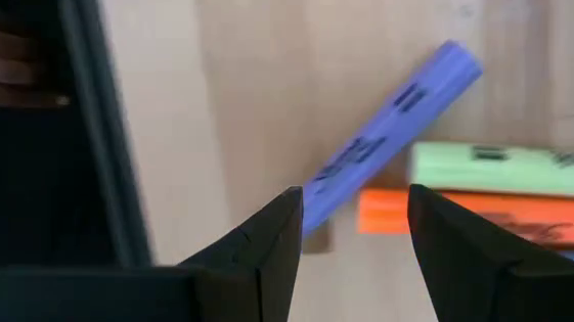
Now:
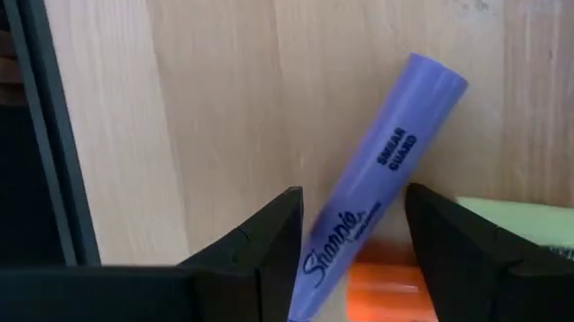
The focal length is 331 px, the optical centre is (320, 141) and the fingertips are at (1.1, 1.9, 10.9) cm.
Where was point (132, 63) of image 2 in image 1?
[181, 58]
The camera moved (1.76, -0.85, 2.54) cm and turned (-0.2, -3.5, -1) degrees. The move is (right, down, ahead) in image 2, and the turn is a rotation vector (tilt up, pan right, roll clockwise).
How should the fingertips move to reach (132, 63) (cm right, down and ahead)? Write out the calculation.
In image 1: (181, 58)
Lens distortion: small
Corrected for the turn = (181, 58) rotated by (0.2, 3.5, 1) degrees = (206, 57)
Disparity in x = 206 - 132 = 74 px
Pixels from centre = 206 - 320 = -114 px
Depth = (focal length * move right - pixels from centre * move ahead) / disparity = (331 * 1.76 - (-114) * 2.54) / 74 = (582.56 - (-289.56)) / 74 = 872.12 / 74 = 11.8 cm
Right of the camera = (x - centre x) * depth / focal length = (132 - 320) * 11.8 / 331 = -6.7 cm
Down from the camera = (y - centre y) * depth / focal length = (63 - 141) * 11.8 / 331 = -2.8 cm
From the fingertips = (right, down, depth) - fingertips = (-6.7, -2.8, 11.8) - (1.1, 1.9, 10.9) = (-7.8, -4.7, 0.9) cm
Between the fingers? no
